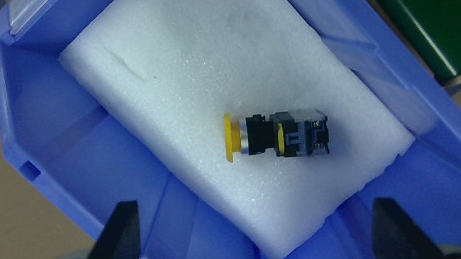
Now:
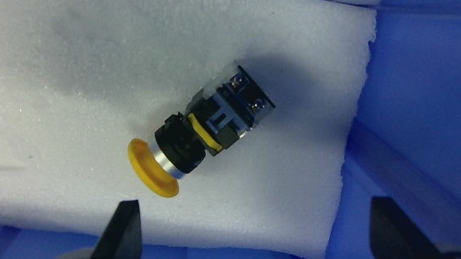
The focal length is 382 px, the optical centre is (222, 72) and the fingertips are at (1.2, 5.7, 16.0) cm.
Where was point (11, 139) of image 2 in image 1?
[152, 59]
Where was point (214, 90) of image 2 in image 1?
[303, 120]
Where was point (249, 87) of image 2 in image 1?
[322, 132]
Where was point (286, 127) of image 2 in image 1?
[315, 169]
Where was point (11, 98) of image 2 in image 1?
[173, 37]
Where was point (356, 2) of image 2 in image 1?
[408, 125]
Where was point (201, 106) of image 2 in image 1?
[290, 123]
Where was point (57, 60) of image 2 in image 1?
[216, 34]
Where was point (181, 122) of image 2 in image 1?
[271, 124]
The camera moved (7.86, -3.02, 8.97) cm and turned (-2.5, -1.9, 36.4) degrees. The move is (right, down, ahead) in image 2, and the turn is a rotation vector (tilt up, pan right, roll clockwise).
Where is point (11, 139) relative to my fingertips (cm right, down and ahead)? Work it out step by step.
Match in image 1: (152, 59)
Lens distortion: small
With the camera's turn undone = (152, 59) rotated by (2.5, 1.9, -36.4) degrees = (165, 84)
Disparity in x = 165 - 11 = 154 px
Pixels from centre = 165 - 222 = -57 px
Depth = (focal length * move right - pixels from centre * move ahead) / disparity = (382 * 7.86 - (-57) * 8.97) / 154 = (3002.52 - (-511.29)) / 154 = 3513.81 / 154 = 22.8 cm
Right of the camera = (x - centre x) * depth / focal length = (11 - 222) * 22.8 / 382 = -12.6 cm
Down from the camera = (y - centre y) * depth / focal length = (139 - 72) * 22.8 / 382 = 4.0 cm
Offset = (right, down, depth) - fingertips = (-12.6, 4.0, 22.8) - (1.2, 5.7, 16.0) = (-13.8, -1.7, 6.8) cm
If I closed now, would that point be between the fingertips? no
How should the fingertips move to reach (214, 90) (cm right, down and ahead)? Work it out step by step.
Match in image 1: (303, 120)
Lens distortion: small
With the camera's turn undone = (303, 120) rotated by (2.5, 1.9, -36.4) degrees = (323, 43)
Disparity in x = 323 - 214 = 109 px
Pixels from centre = 323 - 222 = 101 px
Depth = (focal length * move right - pixels from centre * move ahead) / disparity = (382 * 7.86 - 101 * 8.97) / 109 = (3002.52 - 905.97) / 109 = 2096.55 / 109 = 19.2 cm
Right of the camera = (x - centre x) * depth / focal length = (214 - 222) * 19.2 / 382 = -0.4 cm
Down from the camera = (y - centre y) * depth / focal length = (90 - 72) * 19.2 / 382 = 0.9 cm
Offset = (right, down, depth) - fingertips = (-0.4, 0.9, 19.2) - (1.2, 5.7, 16.0) = (-1.6, -4.8, 3.2) cm
If I closed now, would that point be between the fingertips? no
